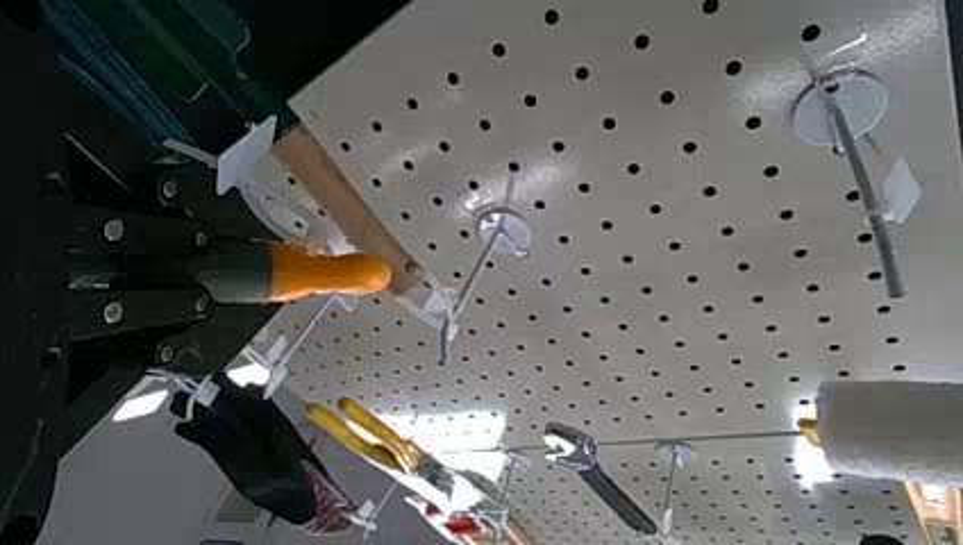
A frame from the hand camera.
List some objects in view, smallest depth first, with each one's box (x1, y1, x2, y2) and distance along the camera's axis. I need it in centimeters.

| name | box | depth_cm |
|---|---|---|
| wooden handle | [273, 127, 422, 295] | 19.5 |
| metal pegboard hook | [793, 64, 906, 300] | 20.8 |
| white paint roller | [799, 382, 963, 488] | 20.9 |
| white pegboard | [291, 0, 963, 545] | 29.2 |
| black adjustable wrench | [543, 422, 659, 536] | 30.3 |
| metal pegboard hook | [438, 209, 531, 363] | 30.8 |
| metal pegboard hook | [241, 293, 357, 400] | 35.2 |
| yellow handled pliers | [309, 397, 427, 475] | 39.1 |
| metal pegboard hook | [656, 441, 697, 543] | 44.0 |
| black glove | [170, 372, 327, 525] | 46.1 |
| metal pegboard hook | [347, 479, 400, 543] | 58.3 |

